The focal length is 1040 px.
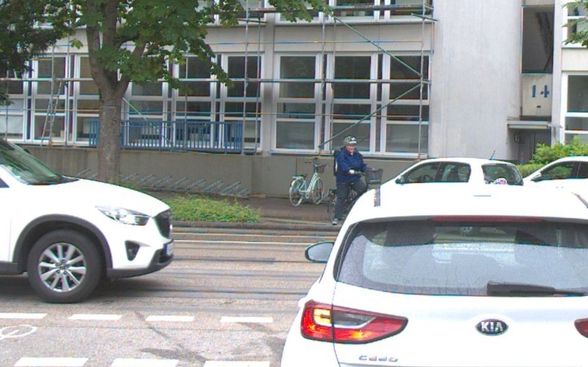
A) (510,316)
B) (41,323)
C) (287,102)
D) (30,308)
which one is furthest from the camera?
(287,102)

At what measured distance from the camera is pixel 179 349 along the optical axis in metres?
8.79

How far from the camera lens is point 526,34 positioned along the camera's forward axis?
38717 millimetres

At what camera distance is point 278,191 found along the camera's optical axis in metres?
30.6

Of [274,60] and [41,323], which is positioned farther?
[274,60]

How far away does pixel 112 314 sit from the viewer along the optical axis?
33.6 feet

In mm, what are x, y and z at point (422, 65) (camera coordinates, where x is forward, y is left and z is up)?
(35529, -4391, 3880)

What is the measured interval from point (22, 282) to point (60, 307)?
2.22 feet

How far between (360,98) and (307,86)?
4.09 m

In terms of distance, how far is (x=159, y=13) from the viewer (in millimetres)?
22191

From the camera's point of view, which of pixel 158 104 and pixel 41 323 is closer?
pixel 41 323

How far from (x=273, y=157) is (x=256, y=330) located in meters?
21.2

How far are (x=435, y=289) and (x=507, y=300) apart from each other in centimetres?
29

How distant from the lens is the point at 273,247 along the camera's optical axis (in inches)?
650

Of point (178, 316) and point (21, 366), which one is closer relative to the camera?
point (21, 366)

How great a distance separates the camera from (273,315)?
33.7ft

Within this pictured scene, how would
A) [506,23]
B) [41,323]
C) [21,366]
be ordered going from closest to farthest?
[21,366] < [41,323] < [506,23]

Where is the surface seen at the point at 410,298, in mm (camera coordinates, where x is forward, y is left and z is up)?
(4121, -461, -433)

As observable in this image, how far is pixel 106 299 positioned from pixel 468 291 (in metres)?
7.44

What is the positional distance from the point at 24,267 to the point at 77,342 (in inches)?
82.5

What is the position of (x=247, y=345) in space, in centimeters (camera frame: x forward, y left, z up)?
(899, 39, -131)

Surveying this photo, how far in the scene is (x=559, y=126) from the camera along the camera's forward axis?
34.7 meters

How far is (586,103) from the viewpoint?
123 ft
